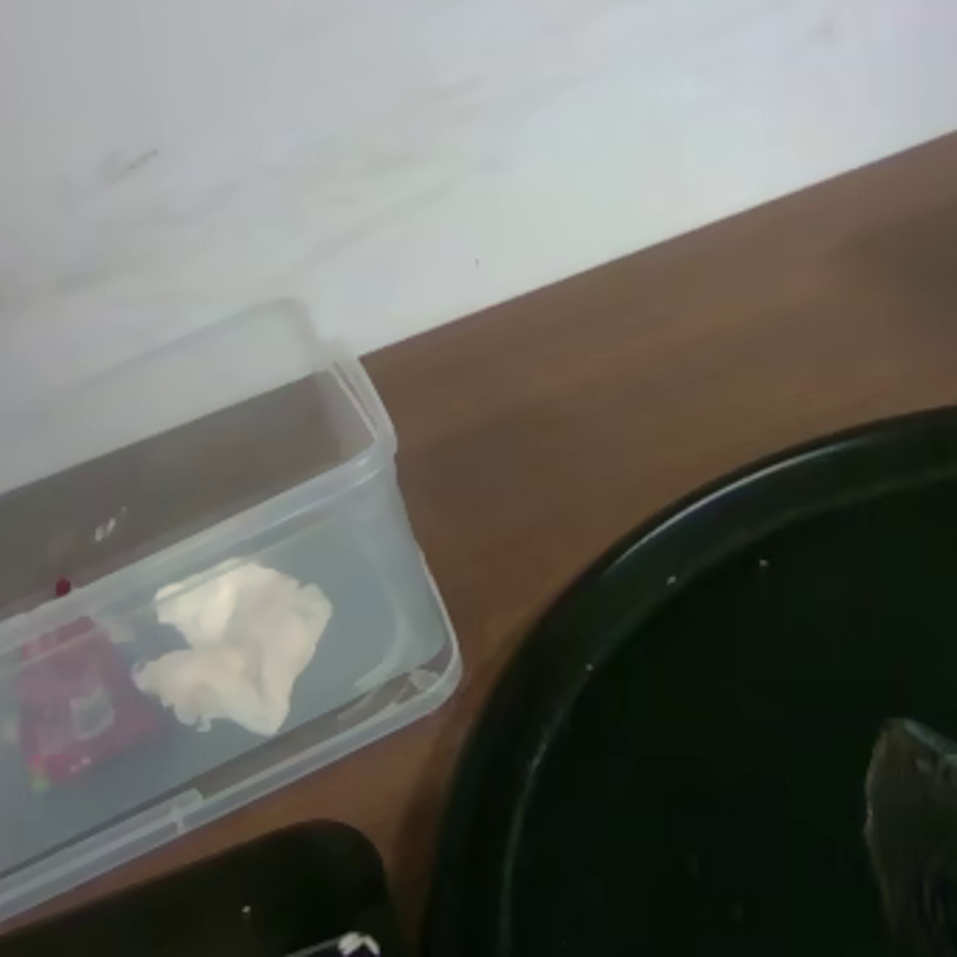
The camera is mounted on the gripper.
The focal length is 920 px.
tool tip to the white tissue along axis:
18.3 centimeters.
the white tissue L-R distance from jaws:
Left by 6.1 centimeters.
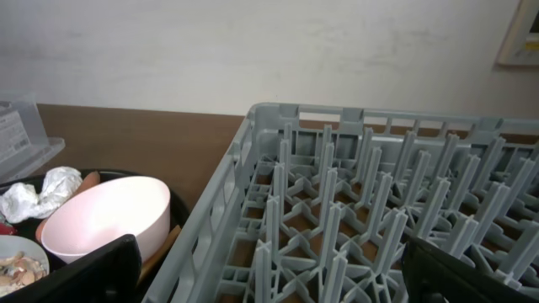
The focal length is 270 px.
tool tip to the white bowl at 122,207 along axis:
19.7 centimeters.
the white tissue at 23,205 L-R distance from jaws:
Left by 30.2 centimeters.
